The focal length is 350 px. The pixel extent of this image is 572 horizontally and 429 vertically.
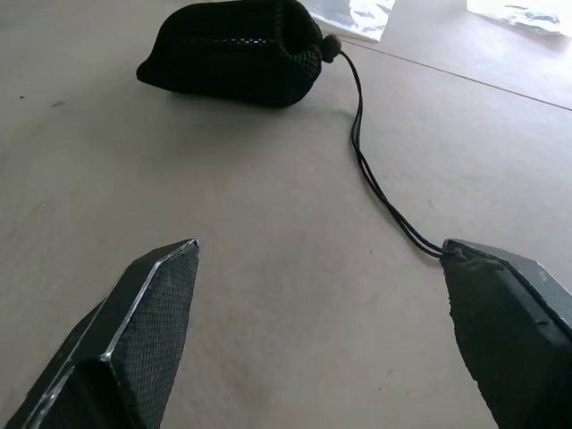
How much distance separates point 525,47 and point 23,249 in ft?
1.62

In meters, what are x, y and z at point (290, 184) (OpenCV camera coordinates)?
(0.006, -0.019, 0.230)

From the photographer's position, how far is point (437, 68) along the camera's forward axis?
0.34m

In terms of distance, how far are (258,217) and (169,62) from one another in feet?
0.42

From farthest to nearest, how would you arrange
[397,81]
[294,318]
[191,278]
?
[397,81]
[294,318]
[191,278]

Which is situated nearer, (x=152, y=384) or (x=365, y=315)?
(x=152, y=384)

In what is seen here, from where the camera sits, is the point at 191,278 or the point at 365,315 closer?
the point at 191,278

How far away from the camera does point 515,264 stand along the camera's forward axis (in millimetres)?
74

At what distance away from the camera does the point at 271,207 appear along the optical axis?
0.22 meters

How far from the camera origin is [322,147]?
255mm

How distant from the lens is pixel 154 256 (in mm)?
81

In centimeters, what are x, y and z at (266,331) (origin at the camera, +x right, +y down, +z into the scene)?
(-0.7, 5.6, 16.7)

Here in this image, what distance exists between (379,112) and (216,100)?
130 millimetres

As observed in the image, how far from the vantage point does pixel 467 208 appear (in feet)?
0.75

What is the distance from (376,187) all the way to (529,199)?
108 mm

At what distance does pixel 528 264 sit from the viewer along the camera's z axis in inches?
2.92

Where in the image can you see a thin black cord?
(373, 182)

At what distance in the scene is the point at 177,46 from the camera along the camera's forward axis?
23.6 centimetres
